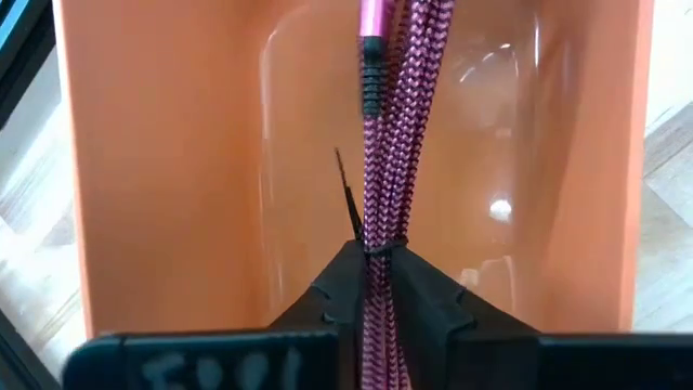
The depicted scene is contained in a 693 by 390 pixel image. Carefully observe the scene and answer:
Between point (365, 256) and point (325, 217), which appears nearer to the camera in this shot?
point (365, 256)

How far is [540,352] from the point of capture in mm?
35

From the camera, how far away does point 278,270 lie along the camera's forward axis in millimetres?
170

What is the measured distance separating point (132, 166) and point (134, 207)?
0.042 feet

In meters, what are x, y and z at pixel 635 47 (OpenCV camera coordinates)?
(0.071, -0.038, 0.087)

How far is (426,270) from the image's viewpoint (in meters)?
0.09

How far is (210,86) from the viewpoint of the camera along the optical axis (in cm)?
13.9

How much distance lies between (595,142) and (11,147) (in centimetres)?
29.3

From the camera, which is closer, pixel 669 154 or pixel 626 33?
pixel 626 33

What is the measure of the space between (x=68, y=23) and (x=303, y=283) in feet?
0.42

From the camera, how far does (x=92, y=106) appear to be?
98mm

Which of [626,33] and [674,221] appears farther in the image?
[674,221]

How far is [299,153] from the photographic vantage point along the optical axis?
6.44 inches

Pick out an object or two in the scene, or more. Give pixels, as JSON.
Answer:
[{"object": "black tie", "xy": [377, 248]}, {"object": "bundled pink USB cable", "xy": [395, 98]}]

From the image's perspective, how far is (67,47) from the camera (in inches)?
3.62

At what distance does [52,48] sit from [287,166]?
0.501ft

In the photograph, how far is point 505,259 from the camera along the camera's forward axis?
0.15 metres

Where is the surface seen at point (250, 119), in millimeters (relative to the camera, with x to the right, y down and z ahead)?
(-46, -37, 162)
